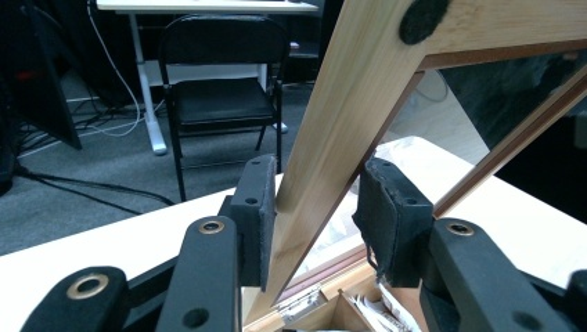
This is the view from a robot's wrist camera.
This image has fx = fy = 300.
Seen from the camera, the point at (375, 240) lies at a depth of 0.09 m.
The point at (62, 213) and the point at (118, 69) differ in depth, and the closer of them is the point at (62, 213).
In this photo, of the point at (443, 295) and the point at (67, 148), the more distant one is the point at (67, 148).
The point at (67, 148) and the point at (443, 295) are 1.93 m apart.
The point at (31, 144) and the point at (14, 104) are 0.22 m apart.
